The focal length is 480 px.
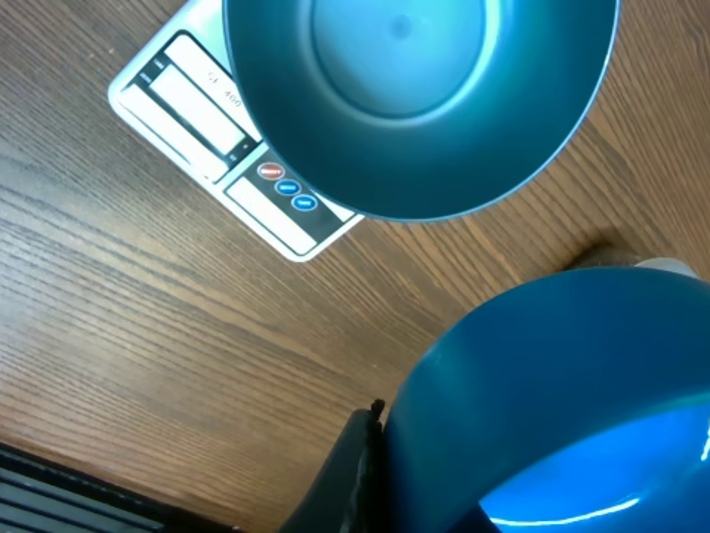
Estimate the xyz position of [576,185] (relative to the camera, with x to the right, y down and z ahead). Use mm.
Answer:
(172, -63, 358)

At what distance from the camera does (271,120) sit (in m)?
0.214

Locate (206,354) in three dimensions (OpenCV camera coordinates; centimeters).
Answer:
(-11.2, 6.7, 37.7)

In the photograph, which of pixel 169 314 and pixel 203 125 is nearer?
pixel 203 125

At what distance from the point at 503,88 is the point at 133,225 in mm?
241

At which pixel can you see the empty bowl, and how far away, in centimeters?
(420, 89), 26.7 centimeters

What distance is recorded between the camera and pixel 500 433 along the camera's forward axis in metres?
0.059

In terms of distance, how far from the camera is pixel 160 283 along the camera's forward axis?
342mm

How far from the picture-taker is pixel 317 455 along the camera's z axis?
1.487 ft

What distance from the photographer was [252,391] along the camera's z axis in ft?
1.318

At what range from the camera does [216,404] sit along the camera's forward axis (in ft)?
1.321

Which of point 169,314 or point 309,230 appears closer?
point 309,230

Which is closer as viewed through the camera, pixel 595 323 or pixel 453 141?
pixel 595 323

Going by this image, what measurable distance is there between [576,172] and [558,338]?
0.327 m

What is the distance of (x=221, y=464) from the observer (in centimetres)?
43.6

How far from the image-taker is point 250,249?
1.117 ft

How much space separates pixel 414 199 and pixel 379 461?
17.9 cm

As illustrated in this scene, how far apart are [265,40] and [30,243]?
0.206 meters
